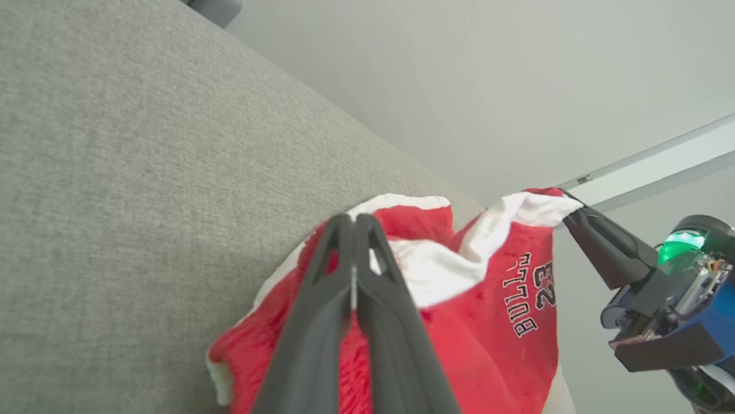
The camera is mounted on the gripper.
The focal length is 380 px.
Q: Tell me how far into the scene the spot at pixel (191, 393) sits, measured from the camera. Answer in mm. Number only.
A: 118
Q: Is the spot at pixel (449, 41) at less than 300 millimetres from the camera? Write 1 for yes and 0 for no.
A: 0
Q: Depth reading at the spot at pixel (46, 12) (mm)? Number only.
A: 133
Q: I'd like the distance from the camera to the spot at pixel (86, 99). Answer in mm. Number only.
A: 130
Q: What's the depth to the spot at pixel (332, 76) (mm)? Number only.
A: 631
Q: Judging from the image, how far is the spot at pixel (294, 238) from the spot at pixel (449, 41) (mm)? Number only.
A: 522
